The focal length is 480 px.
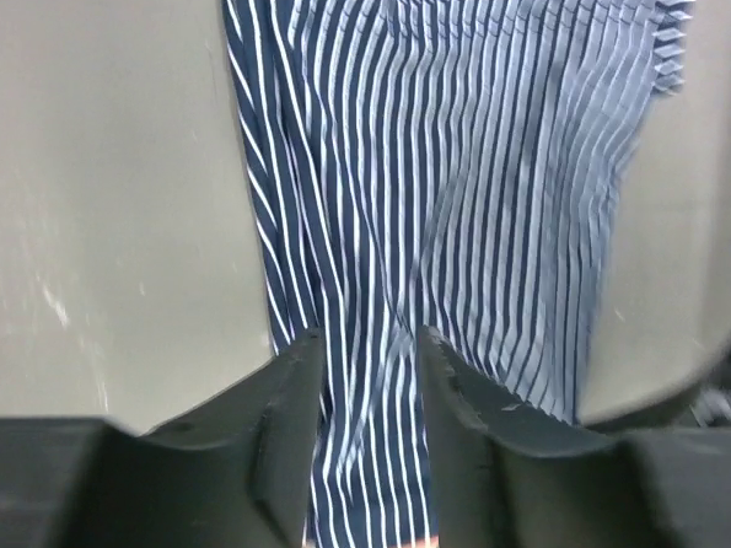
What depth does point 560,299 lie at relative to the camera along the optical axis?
0.252 m

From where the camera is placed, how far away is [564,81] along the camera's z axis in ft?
0.776

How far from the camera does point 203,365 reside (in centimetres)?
19.0

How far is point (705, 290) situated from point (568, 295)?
0.390 ft

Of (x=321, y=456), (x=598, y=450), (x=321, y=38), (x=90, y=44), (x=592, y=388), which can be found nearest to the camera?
(x=598, y=450)

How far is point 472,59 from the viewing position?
0.707 ft

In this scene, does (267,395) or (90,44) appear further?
(90,44)

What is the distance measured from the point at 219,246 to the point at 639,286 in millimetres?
236

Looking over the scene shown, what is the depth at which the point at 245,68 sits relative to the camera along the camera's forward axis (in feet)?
0.594

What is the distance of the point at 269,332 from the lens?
199mm

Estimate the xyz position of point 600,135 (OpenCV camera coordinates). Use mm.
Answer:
(123, -72, 250)

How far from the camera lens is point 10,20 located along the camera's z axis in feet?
0.501

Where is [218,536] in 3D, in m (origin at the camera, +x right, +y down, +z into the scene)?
(-0.019, 0.034, 0.061)

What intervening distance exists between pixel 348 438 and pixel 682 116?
0.256 m

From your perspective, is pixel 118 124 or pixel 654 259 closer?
pixel 118 124

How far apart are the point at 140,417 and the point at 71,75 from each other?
0.125 meters

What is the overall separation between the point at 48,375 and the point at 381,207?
14.2 centimetres

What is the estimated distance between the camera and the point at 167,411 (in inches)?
7.38

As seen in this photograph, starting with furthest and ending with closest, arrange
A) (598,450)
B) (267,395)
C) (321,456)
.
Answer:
1. (321,456)
2. (267,395)
3. (598,450)

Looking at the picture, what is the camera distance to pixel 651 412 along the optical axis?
0.210 metres

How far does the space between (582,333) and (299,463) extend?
0.206m

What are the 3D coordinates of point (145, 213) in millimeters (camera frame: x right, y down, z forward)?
(-81, -22, 175)
